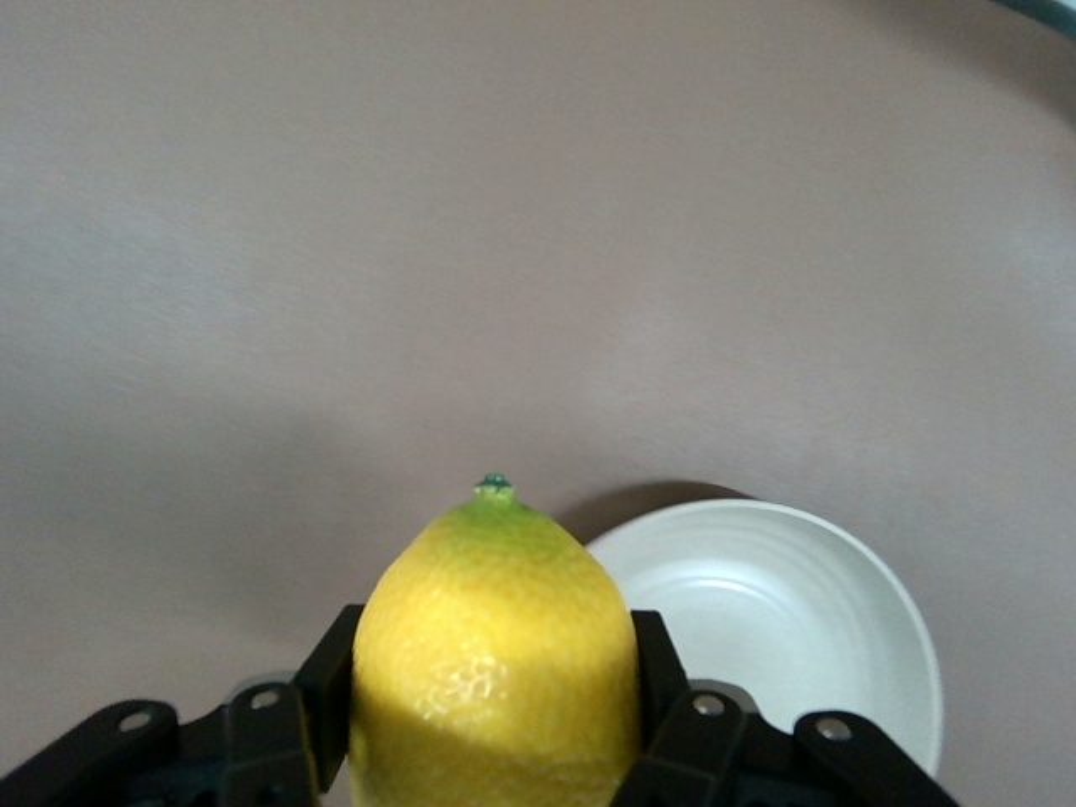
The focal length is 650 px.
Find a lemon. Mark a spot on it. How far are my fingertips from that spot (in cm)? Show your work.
Where the fingertips would meet: pixel (502, 657), depth ~ 16.4 cm
Lemon: pixel (495, 676), depth ~ 11.2 cm
Ahead = object depth - fingertip depth = 11.2 - 16.4 = -5.2 cm
Right of the fingertips ~ 0.2 cm
Down from the fingertips ~ -1.6 cm
Total distance = sqrt(ahead**2 + right**2 + down**2) = sqrt((-5.2)**2 + 0.2**2 + (-1.6)**2) = 5.4 cm
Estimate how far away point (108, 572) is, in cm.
24.0
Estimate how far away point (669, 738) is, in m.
0.102
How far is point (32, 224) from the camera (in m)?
0.229
